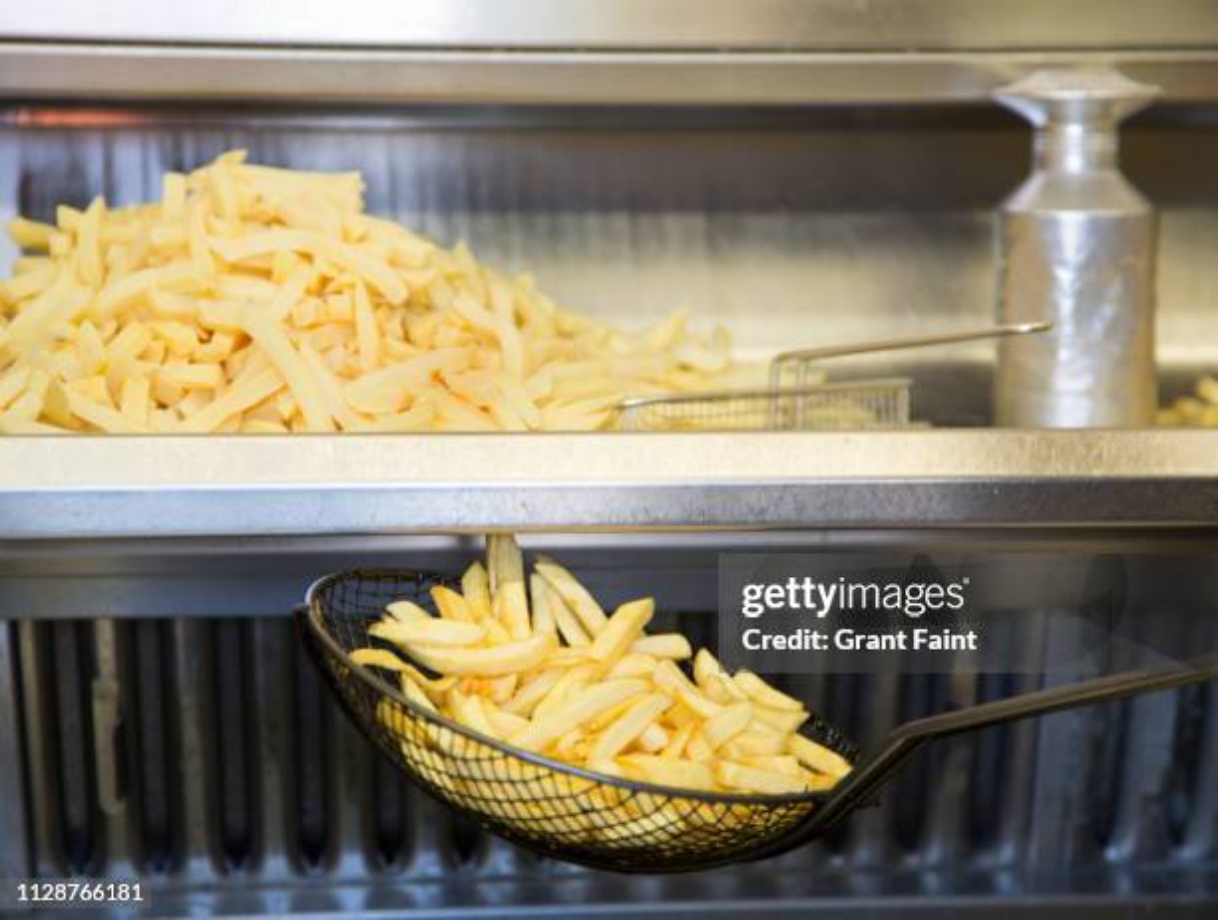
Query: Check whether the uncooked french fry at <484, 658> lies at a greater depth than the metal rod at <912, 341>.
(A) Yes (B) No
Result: B
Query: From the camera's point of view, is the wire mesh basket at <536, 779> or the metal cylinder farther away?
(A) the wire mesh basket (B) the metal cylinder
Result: B
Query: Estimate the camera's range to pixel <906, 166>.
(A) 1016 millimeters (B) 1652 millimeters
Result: B
